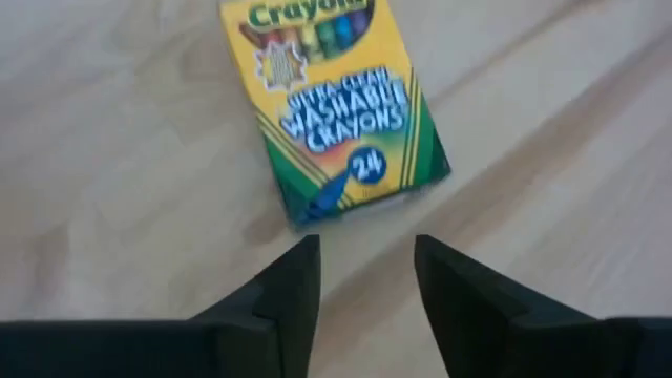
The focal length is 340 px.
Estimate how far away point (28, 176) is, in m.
0.148
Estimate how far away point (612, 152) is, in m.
0.192
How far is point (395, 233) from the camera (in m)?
0.170
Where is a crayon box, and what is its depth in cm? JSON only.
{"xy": [330, 80], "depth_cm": 14.1}
